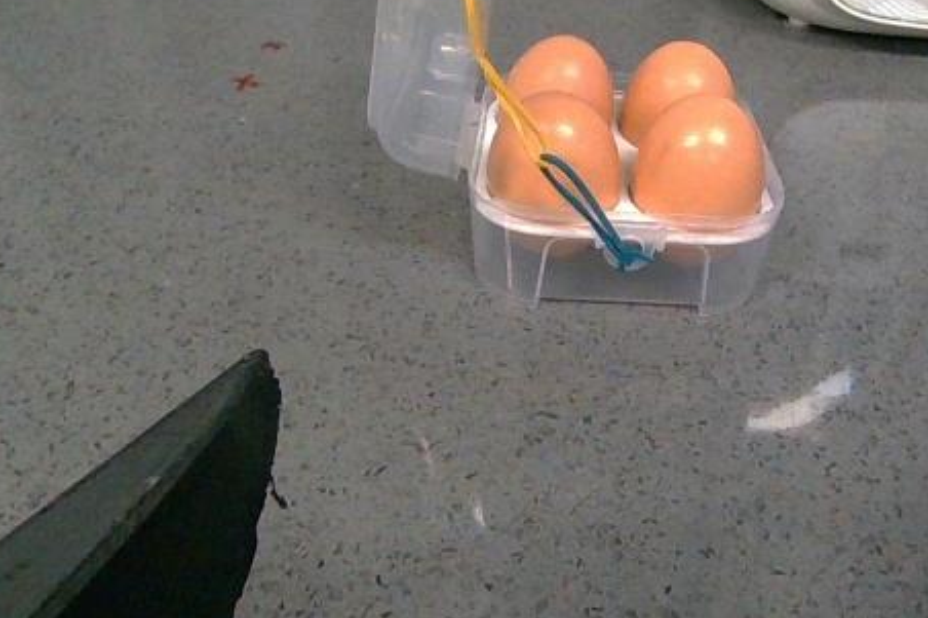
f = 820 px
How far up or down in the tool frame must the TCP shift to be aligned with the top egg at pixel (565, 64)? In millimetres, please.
Down: 30 millimetres.
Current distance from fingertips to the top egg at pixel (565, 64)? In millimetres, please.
197 millimetres.
